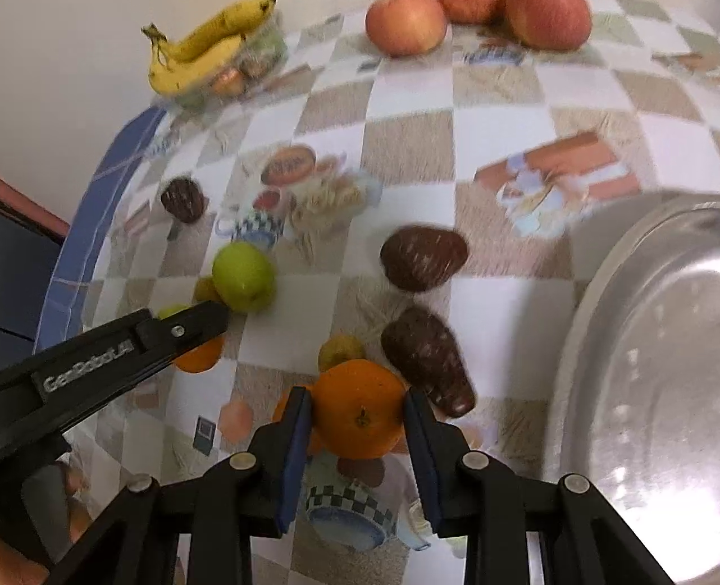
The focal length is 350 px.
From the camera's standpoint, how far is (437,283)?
0.168m

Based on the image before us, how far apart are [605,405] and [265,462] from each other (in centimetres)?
15.0

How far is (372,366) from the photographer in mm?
128

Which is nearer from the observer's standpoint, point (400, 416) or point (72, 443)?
point (400, 416)

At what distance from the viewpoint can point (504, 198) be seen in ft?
0.600

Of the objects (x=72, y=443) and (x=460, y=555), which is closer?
(x=460, y=555)

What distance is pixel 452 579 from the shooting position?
0.406ft

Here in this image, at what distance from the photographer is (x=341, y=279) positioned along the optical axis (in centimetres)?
20.9

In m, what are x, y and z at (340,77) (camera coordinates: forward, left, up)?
(0.284, 0.018, 0.207)

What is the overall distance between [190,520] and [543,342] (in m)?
0.162

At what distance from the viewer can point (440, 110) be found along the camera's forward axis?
218mm

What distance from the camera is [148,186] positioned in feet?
1.219

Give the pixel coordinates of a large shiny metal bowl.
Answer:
(693, 371)

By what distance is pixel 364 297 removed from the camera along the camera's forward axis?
0.199 m

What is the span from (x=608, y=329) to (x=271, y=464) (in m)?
0.148

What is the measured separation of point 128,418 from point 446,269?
0.296 meters

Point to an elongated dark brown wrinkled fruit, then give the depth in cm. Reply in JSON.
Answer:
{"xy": [428, 359], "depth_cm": 14.7}

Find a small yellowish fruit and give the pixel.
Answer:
(340,352)

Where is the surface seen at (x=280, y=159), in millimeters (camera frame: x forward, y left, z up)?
(270, 66, 113)

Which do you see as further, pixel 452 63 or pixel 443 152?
pixel 452 63
